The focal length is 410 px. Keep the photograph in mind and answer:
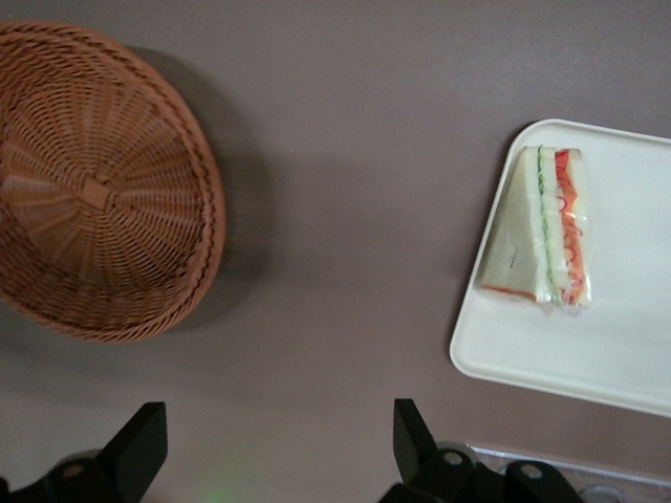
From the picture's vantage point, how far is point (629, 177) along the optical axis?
36.3cm

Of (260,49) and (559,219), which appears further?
(260,49)

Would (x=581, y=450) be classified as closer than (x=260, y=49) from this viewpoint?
No

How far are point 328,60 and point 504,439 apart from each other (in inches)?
17.25

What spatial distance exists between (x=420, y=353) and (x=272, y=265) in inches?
7.21

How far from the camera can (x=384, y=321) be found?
1.399ft

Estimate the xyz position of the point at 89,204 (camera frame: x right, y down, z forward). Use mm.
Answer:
(-250, -52, 407)

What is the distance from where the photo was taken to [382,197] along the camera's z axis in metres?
0.39

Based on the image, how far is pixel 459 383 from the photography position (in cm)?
44.0

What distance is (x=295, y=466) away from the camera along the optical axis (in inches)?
19.69

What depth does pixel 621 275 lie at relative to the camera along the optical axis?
389 millimetres

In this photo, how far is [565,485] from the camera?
0.319ft

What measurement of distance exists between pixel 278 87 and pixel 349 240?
0.16 metres

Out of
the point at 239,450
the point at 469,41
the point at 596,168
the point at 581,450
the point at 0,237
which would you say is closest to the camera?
the point at 469,41

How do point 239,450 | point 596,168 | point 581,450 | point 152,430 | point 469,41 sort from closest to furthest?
point 152,430
point 469,41
point 596,168
point 581,450
point 239,450

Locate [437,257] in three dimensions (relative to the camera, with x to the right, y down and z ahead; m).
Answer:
(0.098, 0.000, 0.400)

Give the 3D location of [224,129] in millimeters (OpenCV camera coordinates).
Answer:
(-107, -120, 382)

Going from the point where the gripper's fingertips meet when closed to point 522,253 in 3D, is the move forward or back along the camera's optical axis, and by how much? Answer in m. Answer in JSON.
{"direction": "forward", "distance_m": 0.163}

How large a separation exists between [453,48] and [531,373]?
328 mm

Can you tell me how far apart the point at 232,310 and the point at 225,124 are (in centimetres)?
19.3

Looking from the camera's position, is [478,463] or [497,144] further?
[497,144]

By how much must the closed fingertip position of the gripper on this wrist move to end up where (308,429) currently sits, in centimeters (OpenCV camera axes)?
(-2.3, 15.2, 31.6)

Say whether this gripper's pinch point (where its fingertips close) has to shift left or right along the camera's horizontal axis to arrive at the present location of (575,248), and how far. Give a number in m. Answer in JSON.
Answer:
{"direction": "right", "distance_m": 0.190}

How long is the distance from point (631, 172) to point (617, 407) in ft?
0.81

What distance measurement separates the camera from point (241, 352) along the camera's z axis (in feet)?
1.50

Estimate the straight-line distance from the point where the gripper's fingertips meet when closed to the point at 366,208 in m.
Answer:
0.25

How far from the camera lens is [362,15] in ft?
1.12
